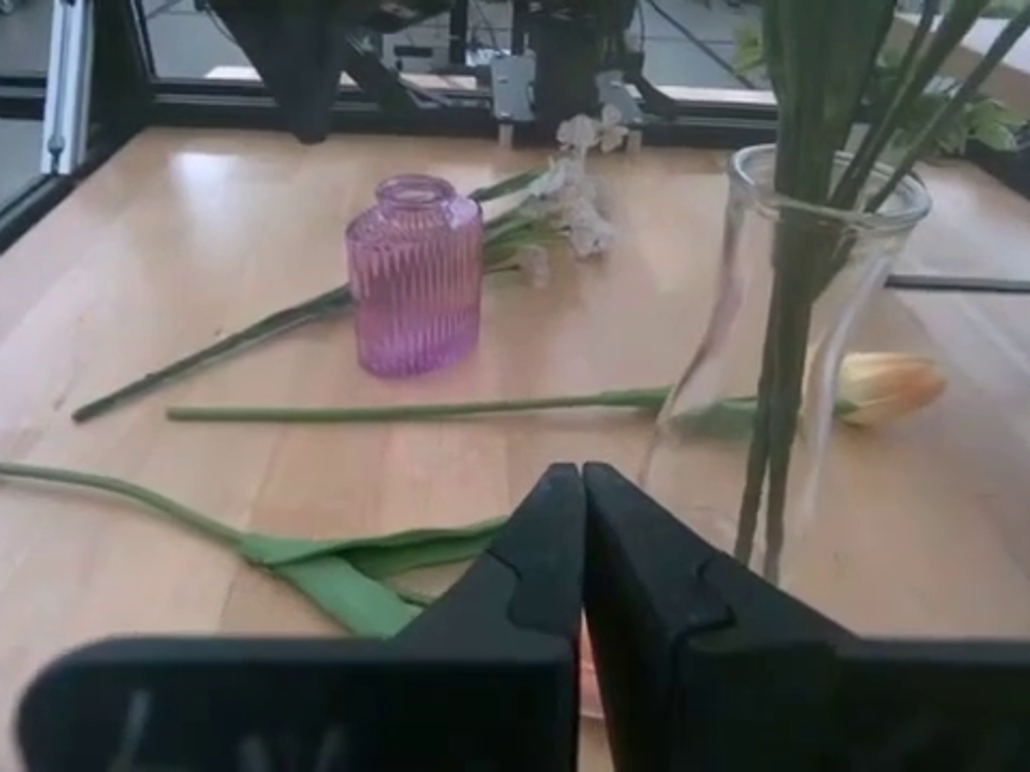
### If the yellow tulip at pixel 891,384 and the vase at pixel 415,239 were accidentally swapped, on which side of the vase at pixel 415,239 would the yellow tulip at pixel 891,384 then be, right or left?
Left.

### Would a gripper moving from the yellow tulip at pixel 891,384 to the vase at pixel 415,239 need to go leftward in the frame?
Yes.

